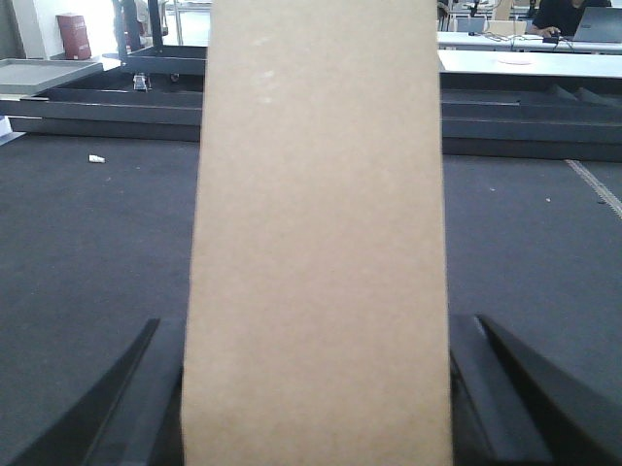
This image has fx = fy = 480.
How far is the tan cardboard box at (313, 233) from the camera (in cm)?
8.6
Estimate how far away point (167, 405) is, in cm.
9.9
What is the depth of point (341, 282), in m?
0.09
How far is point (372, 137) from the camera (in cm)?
9.0
